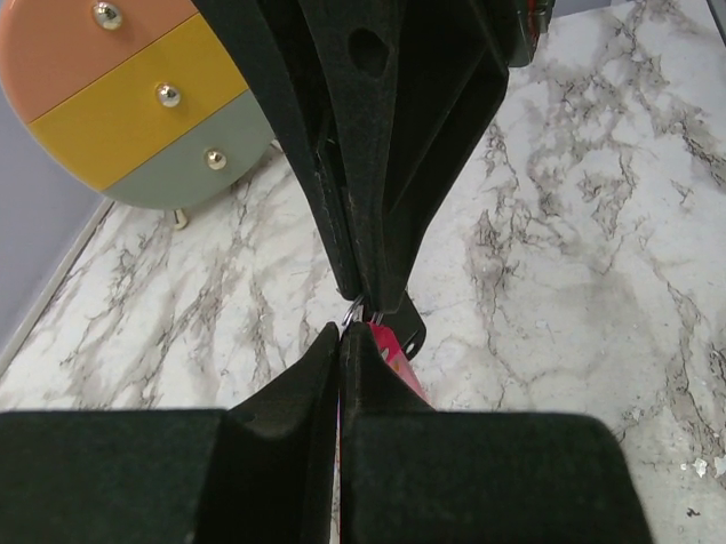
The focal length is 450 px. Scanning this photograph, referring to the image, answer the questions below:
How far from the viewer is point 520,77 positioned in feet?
1.571

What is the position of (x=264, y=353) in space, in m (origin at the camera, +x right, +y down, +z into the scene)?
(-0.083, 0.069, 0.378)

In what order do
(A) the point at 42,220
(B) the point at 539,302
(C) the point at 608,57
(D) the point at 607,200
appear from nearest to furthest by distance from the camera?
(B) the point at 539,302, (D) the point at 607,200, (C) the point at 608,57, (A) the point at 42,220

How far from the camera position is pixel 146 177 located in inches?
17.81

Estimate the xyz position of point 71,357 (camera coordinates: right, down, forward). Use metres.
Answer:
(-0.300, 0.088, 0.458)

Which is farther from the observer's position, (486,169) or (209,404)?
(486,169)

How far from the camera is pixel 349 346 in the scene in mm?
117

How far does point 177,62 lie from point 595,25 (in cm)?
44.0

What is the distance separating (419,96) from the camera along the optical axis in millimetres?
117

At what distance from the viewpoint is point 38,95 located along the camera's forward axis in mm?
371

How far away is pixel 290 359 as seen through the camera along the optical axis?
36.6 centimetres

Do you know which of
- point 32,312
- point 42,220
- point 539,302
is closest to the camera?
point 539,302

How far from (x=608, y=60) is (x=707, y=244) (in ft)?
0.794

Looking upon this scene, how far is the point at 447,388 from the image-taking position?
309mm

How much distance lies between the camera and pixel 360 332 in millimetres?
130

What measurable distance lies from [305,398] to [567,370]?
254mm

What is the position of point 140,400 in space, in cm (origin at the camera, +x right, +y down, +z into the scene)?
(-19.7, 11.4, 39.3)

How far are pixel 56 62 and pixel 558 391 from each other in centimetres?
45.7

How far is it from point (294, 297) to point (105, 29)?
0.271m

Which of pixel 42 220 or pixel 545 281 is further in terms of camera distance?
pixel 42 220

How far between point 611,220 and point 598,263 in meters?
0.042

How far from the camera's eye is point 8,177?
53.4cm
